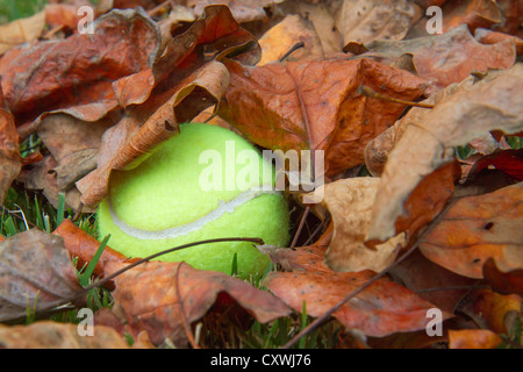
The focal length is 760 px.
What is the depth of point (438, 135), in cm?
22.0
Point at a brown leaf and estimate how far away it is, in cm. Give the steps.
Location: (315, 106)
Opposite edges: (220, 108), (420, 94)
Span in the image = √((420 − 220)² + (108 − 94)²) = 200 px
True span ≈ 8.0 cm
Depth = focal length × true span / span in the image = 760 × 8.0 / 200 = 30.4 cm
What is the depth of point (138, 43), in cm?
35.4
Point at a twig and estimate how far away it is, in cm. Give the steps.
Location: (134, 265)
Opposite edges: (38, 312), (262, 240)
Span in the image = √((262 − 38)² + (312 − 240)²) = 235 px
True span ≈ 7.5 cm
Depth = focal length × true span / span in the image = 760 × 7.5 / 235 = 24.3 cm
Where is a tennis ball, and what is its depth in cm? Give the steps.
Location: (198, 202)
Opposite edges: (100, 205), (284, 202)
Span in the image = √((284 − 100)² + (205 − 202)²) = 184 px
True span ≈ 6.7 cm
Depth = focal length × true span / span in the image = 760 × 6.7 / 184 = 27.7 cm
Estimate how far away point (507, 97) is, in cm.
22.7
